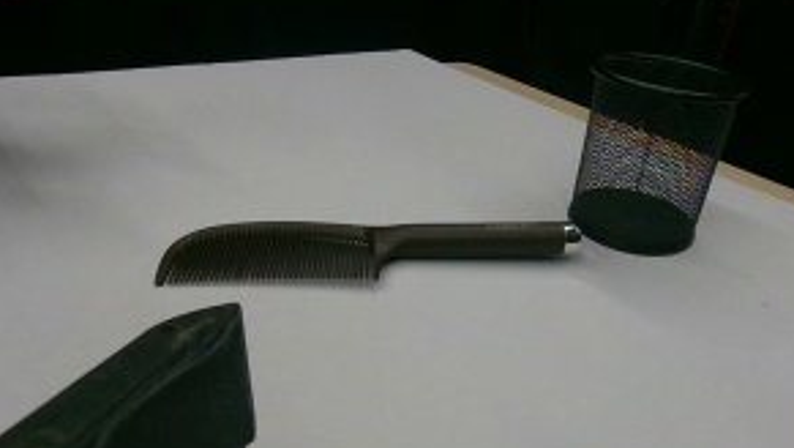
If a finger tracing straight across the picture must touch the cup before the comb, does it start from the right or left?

right

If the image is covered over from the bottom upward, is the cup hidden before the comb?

no

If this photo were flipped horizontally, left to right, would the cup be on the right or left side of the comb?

left

